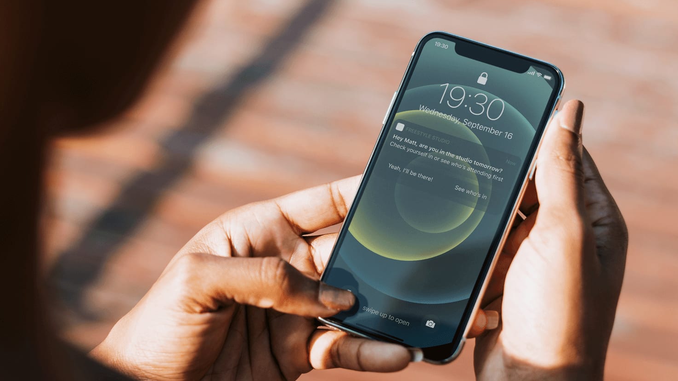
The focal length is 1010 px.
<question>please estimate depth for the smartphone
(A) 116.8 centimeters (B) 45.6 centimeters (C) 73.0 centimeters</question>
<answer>B</answer>
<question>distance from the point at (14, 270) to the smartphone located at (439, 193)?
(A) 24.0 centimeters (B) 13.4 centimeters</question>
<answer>A</answer>
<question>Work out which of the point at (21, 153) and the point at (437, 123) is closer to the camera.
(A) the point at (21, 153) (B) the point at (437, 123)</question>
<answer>A</answer>
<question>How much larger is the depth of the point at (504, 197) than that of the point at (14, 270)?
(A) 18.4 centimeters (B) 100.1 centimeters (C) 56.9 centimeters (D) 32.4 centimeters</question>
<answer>A</answer>
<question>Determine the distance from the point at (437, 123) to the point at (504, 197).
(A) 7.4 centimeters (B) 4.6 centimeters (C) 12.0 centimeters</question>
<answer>B</answer>
